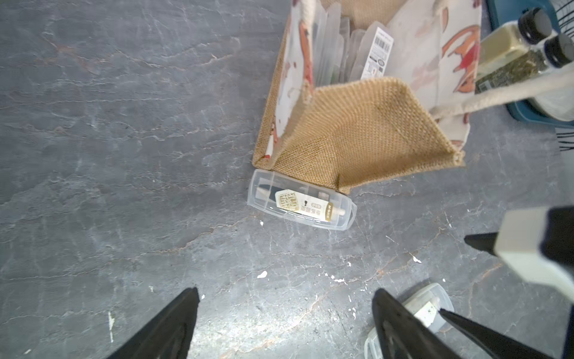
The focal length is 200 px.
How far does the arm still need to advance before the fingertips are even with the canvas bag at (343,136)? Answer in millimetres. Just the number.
133
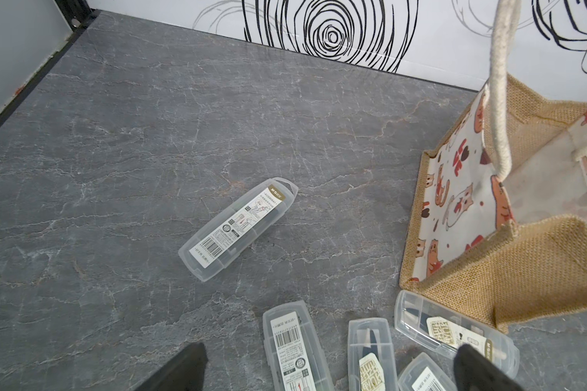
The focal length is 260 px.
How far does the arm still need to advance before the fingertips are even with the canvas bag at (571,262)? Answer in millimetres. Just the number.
105
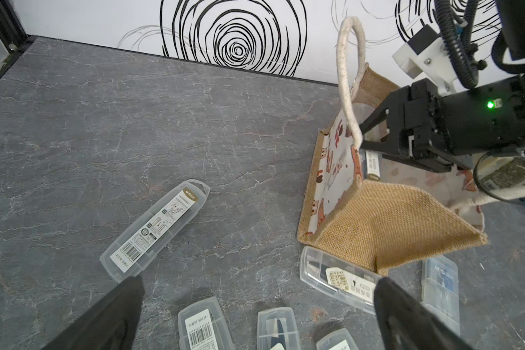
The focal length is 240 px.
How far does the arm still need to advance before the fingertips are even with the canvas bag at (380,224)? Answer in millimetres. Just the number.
149
